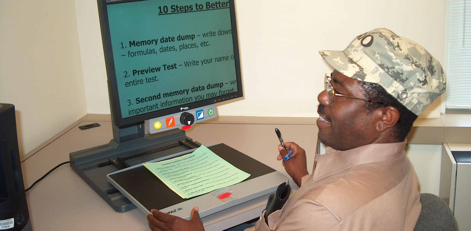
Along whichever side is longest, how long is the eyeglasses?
Somewhere around 0.15 m.

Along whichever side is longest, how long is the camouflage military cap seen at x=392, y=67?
Somewhere around 0.29 m.

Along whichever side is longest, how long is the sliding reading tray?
Somewhere around 0.45 m.

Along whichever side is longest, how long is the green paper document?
Somewhere around 0.29 m.

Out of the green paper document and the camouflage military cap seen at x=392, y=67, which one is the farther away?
Farther: the green paper document

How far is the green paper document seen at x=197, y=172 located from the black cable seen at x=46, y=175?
Just about 0.45 m.

